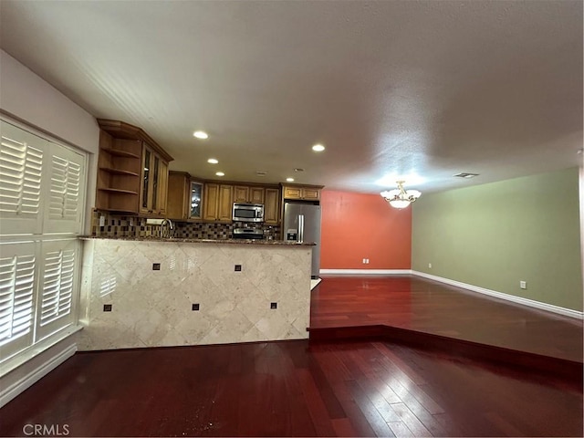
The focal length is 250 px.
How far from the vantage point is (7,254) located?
1786mm

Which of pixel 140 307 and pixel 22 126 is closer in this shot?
pixel 22 126

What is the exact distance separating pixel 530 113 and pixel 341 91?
167 cm

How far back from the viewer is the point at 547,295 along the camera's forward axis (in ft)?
13.0

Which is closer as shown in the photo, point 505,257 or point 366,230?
point 505,257

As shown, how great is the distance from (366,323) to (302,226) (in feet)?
9.75

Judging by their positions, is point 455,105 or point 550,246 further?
point 550,246

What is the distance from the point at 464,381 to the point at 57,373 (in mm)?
3453

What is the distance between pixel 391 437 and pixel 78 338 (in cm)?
289

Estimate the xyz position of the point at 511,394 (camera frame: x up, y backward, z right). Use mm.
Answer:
(-1413, -2039, 1765)

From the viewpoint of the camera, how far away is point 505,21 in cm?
124

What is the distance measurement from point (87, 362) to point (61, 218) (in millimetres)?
1335

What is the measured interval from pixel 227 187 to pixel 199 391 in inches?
173

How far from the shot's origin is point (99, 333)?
255 cm

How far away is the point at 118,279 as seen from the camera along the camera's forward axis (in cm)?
259

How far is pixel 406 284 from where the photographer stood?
5.61 m

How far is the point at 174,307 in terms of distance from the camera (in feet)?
8.84

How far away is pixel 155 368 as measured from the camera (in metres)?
2.26

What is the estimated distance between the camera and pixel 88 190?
8.54 feet

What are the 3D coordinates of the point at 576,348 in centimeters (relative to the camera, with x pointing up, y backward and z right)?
(-134, -262, 294)

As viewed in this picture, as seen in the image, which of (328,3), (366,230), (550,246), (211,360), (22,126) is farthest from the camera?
(366,230)

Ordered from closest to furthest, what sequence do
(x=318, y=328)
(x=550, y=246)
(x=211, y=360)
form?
(x=211, y=360), (x=318, y=328), (x=550, y=246)

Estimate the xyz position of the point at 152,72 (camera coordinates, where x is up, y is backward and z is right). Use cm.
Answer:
(101, -175, -96)
